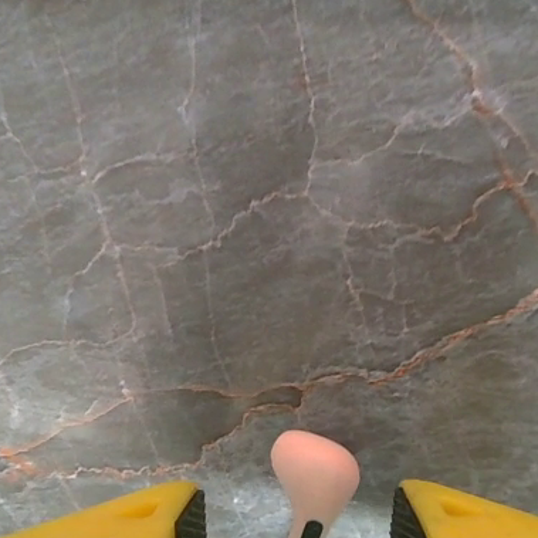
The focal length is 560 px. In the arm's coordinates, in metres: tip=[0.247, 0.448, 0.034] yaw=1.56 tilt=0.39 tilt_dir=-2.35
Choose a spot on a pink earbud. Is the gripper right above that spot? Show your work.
Pink earbud: at (308, 493)
Spot straight below the gripper: (304, 494)
Offset right in the image ≈ 0.001 m
Offset up in the image ≈ 0.000 m
Image right, in the arm's axes = (cos(yaw), sin(yaw)) = (cos(1.56), sin(1.56)) = (0.011, 1.000)
Image up, in the arm's axes = (-sin(yaw), cos(yaw)) = (-1.000, 0.011)
Move = offset right × image right + offset up × image up = 0.001 × (0.011, 1.000) + 0.000 × (-1.000, 0.011) = (0.000, 0.001) m
Target = tip + move = (0.247, 0.448) + (0.000, 0.001) = (0.247, 0.449) m
Distance to move = √(0.000² + 0.001²) = 0.001 m
Lined up (within 0.02 m)? 0.001 < 0.02, so yes
